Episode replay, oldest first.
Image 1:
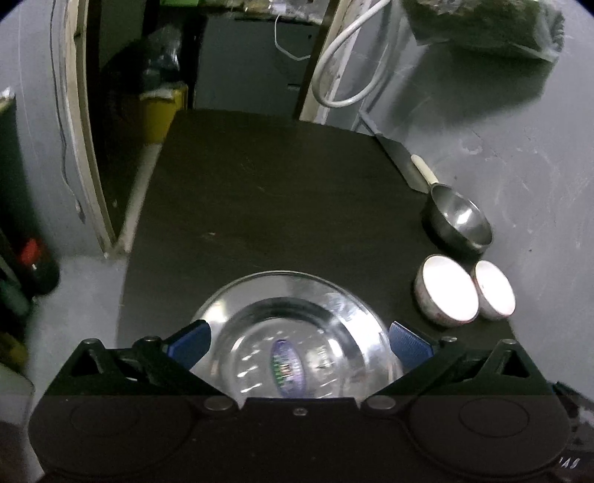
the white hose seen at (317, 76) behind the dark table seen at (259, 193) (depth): 20 cm
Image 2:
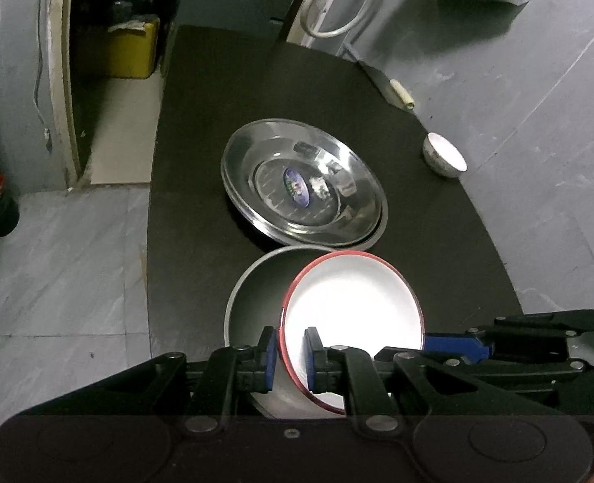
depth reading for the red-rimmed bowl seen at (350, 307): 17 cm
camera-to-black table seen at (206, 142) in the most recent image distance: 30 cm
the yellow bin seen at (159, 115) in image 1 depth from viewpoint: 134 cm
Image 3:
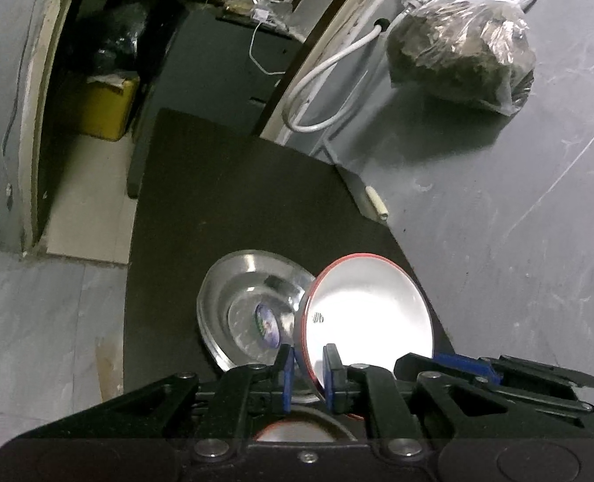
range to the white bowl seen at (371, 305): 19 cm
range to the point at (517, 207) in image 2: 40 cm
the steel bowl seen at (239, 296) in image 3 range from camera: 32 cm
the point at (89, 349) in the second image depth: 73 cm
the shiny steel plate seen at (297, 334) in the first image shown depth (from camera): 22 cm
